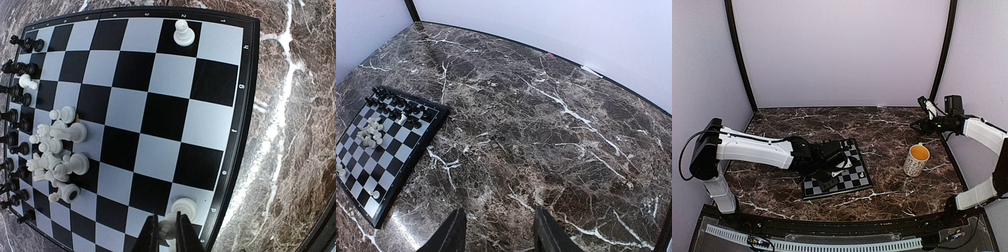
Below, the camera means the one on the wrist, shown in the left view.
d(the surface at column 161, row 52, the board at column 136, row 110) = 1.9 in
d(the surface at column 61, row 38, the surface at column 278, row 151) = 9.1 in
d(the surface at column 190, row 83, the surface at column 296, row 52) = 4.1 in
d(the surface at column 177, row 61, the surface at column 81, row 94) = 3.4 in
